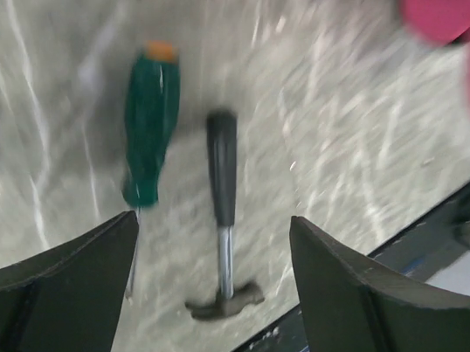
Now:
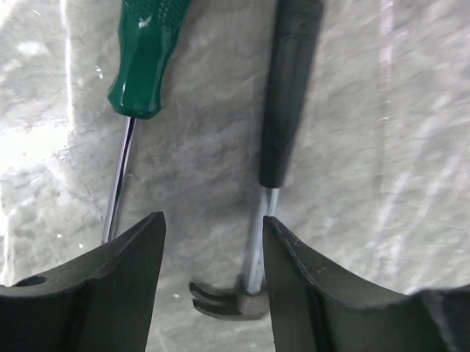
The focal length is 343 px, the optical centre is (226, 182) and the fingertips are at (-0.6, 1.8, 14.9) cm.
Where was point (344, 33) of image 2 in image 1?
[258, 123]
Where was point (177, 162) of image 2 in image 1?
[168, 224]
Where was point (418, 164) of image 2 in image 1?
[320, 185]
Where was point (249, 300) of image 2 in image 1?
[229, 303]
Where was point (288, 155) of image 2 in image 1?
[233, 204]
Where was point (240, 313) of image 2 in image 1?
[224, 313]
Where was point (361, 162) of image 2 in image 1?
[284, 193]
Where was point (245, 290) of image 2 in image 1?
[224, 297]
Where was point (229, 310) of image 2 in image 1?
[216, 314]
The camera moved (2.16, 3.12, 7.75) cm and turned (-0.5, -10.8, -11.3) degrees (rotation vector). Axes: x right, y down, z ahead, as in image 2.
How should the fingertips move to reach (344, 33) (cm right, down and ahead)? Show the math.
In image 1: (258, 123)
Lens distortion: small
Without the rotation = (258, 123) rotated by (0.5, 10.8, 11.3) degrees = (337, 132)
Disparity in y = 132 - 33 = 99 px
Pixels from centre = 132 - 182 = -50 px
Depth = (focal length * move down - pixels from centre * move ahead) / disparity = (343 * 3.12 - (-50) * 7.75) / 99 = (1070.16 - (-387.5)) / 99 = 1457.66 / 99 = 14.7 cm
Right of the camera = (x - centre x) * depth / focal length = (344 - 226) * 14.7 / 343 = 5.1 cm
Down from the camera = (y - centre y) * depth / focal length = (33 - 182) * 14.7 / 343 = -6.4 cm
From the fingertips = (right, down, depth) - fingertips = (5.1, -6.4, 14.7) - (-0.6, 1.8, 14.9) = (5.7, -8.2, -0.2) cm
Between the fingers? no
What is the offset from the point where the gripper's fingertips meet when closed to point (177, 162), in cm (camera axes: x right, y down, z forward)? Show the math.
In image 1: (168, 224)
Lens distortion: small
Without the rotation = (168, 224) rotated by (0.5, 10.8, 11.3) degrees = (226, 215)
Disparity in y = 215 - 162 = 53 px
Pixels from centre = 215 - 182 = 33 px
Depth = (focal length * move down - pixels from centre * move ahead) / disparity = (343 * 3.12 - 33 * 7.75) / 53 = (1070.16 - 255.75) / 53 = 814.41 / 53 = 15.4 cm
Right of the camera = (x - centre x) * depth / focal length = (177 - 226) * 15.4 / 343 = -2.2 cm
Down from the camera = (y - centre y) * depth / focal length = (162 - 182) * 15.4 / 343 = -0.9 cm
From the fingertips = (right, down, depth) - fingertips = (-2.2, -0.9, 15.4) - (-0.6, 1.8, 14.9) = (-1.6, -2.7, 0.5) cm
Between the fingers? no
